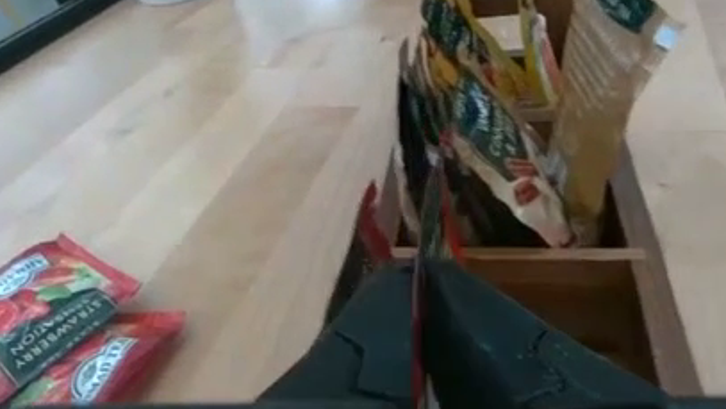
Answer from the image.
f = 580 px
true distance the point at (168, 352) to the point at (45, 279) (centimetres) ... 7
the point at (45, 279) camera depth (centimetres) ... 24
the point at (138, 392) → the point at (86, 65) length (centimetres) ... 35
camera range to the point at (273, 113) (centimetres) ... 35
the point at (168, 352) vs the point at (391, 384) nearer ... point at (391, 384)
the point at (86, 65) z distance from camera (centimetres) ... 46
